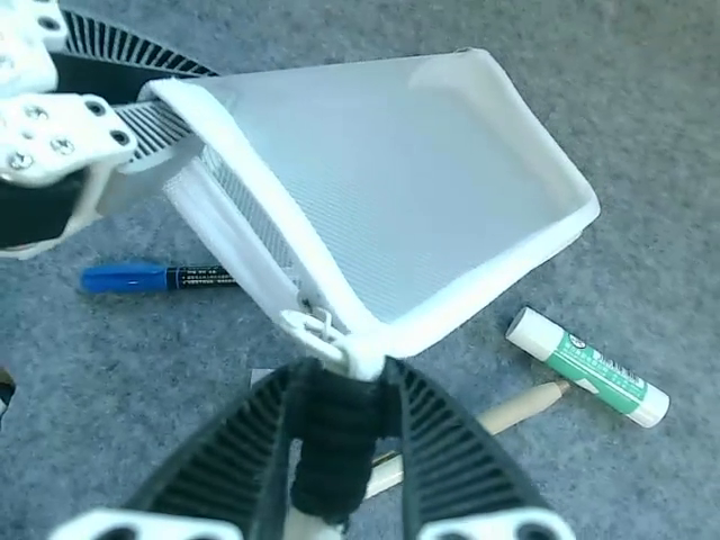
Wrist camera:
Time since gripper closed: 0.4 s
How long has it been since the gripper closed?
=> 0.4 seconds
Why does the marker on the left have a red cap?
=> The marker's cap is actually blue, not red.
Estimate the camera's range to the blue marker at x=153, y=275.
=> approx. 9.6 inches
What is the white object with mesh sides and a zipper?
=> A mesh zipper pouch
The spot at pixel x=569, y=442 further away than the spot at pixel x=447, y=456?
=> yes
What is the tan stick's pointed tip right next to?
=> The glue stick
